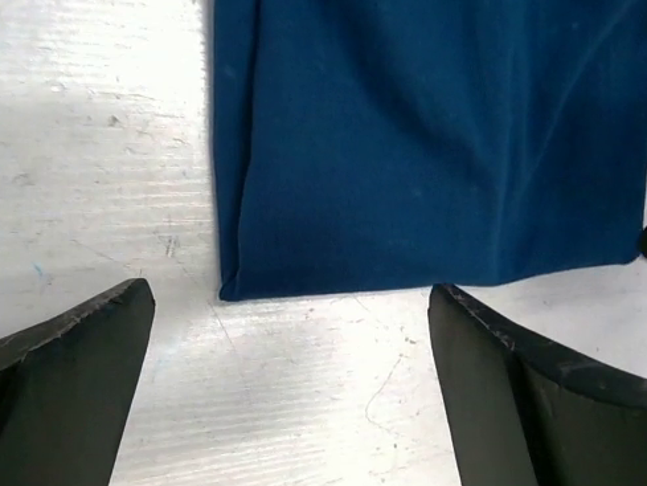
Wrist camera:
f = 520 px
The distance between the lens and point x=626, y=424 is 6 centimetres.
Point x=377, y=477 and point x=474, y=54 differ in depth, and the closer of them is point x=474, y=54.
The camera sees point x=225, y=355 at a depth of 19 centimetres.
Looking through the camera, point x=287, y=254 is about 19 centimetres away.
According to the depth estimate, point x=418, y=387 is 24 centimetres from the camera.
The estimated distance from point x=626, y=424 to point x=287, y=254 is 14 centimetres.
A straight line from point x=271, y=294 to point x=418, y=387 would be 9 centimetres long.
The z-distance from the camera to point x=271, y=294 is 19 centimetres.
